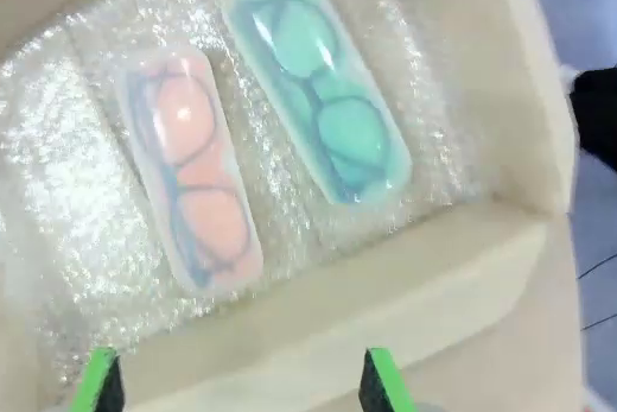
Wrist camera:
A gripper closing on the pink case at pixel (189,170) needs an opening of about 0.065 meters.
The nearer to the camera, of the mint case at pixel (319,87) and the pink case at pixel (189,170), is the mint case.
